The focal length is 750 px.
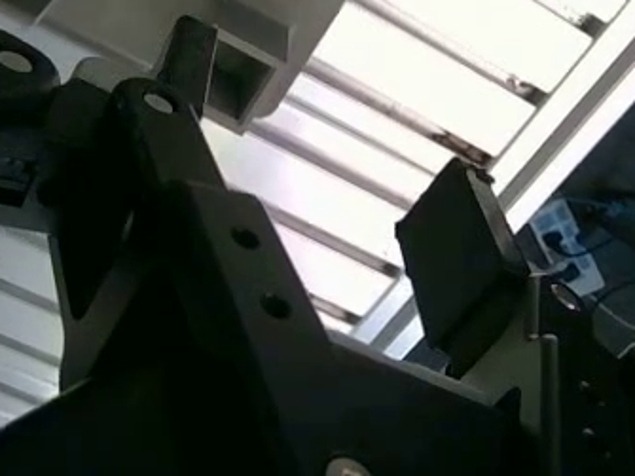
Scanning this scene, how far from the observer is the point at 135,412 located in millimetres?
72

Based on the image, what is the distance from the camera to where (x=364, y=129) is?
0.358 m

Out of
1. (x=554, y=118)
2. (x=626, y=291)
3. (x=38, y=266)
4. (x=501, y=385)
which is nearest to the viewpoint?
(x=501, y=385)

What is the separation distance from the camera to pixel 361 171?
0.372 metres

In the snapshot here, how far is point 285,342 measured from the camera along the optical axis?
0.075 meters

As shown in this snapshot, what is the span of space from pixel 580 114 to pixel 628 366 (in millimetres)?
265

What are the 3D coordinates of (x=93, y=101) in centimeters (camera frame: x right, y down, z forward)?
(-3.4, -2.1, 11.0)

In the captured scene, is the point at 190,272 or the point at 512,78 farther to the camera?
the point at 512,78

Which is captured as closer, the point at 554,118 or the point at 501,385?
the point at 501,385

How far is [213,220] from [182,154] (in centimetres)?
1.9

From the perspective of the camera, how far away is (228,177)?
0.371m

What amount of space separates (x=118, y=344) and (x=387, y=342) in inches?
14.01

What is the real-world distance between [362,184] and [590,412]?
0.288 metres

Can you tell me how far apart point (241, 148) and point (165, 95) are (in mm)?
251

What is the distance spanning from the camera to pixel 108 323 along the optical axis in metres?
0.096

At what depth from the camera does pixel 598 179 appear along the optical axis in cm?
132.4

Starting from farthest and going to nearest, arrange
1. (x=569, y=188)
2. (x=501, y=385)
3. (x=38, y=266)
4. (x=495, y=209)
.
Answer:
(x=569, y=188)
(x=38, y=266)
(x=495, y=209)
(x=501, y=385)

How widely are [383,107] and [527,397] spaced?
0.269 metres

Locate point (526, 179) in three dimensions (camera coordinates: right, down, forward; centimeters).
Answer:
(10.3, -3.0, 37.7)

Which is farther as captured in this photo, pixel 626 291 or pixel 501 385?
pixel 626 291

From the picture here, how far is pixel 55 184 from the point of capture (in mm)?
103

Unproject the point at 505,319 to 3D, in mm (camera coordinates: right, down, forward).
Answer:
(30, 13, 123)

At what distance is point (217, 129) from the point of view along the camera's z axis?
1.165 feet
